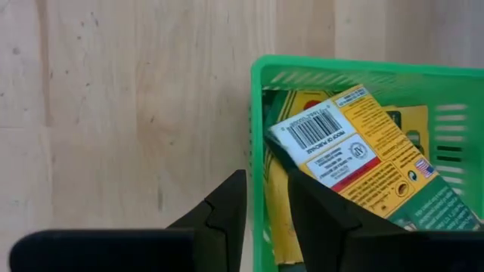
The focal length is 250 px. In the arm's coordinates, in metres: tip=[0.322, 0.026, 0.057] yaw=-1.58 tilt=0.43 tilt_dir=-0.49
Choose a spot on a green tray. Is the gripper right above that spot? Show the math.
Green tray: pixel (446, 88)
Spot straight below the gripper: (264, 177)
Offset right in the picture: about 0.122 m
Offset up in the picture: about 0.050 m
Picture right, in the arm's axes = (cos(yaw), sin(yaw)) = (cos(-1.58), sin(-1.58)) = (-0.009, -1.000)
Picture up, in the arm's axes = (-sin(yaw), cos(yaw)) = (1.000, -0.009)
Move = offset right * picture right + offset up * picture up = 0.122 * (-0.009, -1.000) + 0.050 * (1.000, -0.009) = (0.049, -0.122) m
Target = tip + move = (0.322, 0.026) + (0.049, -0.122) = (0.371, -0.096) m
Length of the move = sqrt(0.049^2 + (-0.122)^2) = 0.131 m
Lined up (within 0.02 m)? 0.131 >= 0.02, so no
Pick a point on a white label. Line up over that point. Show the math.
White label: pixel (313, 131)
Spot straight below the gripper: (264, 177)
Offset right in the picture: about 0.025 m
Offset up in the picture: about 0.021 m
Picture right, in the arm's axes = (cos(yaw), sin(yaw)) = (cos(-1.58), sin(-1.58)) = (-0.009, -1.000)
Picture up, in the arm's axes = (-sin(yaw), cos(yaw)) = (1.000, -0.009)
Move = offset right * picture right + offset up * picture up = 0.025 * (-0.009, -1.000) + 0.021 * (1.000, -0.009) = (0.021, -0.025) m
Target = tip + move = (0.322, 0.026) + (0.021, -0.025) = (0.343, 0.001) m
Length of the move = sqrt(0.021^2 + (-0.025)^2) = 0.033 m
Already lined up (within 0.02 m)? 0.033 >= 0.02, so no
